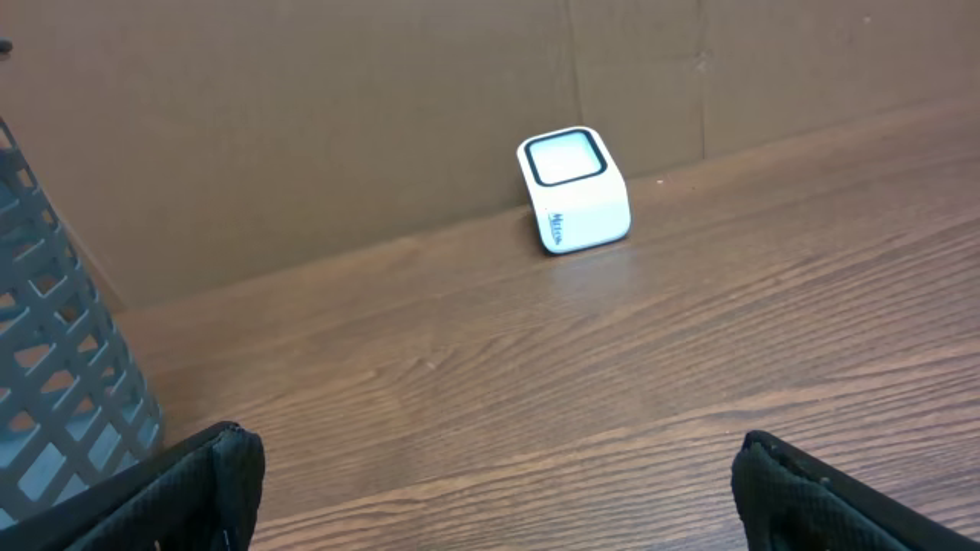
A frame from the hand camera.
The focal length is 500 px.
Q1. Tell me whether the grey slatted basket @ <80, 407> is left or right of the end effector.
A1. Left

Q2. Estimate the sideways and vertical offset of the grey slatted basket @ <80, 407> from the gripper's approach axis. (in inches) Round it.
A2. Left: 9 inches, then down: 5 inches

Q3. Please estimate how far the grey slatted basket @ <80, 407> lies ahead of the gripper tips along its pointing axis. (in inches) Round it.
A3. 6 inches

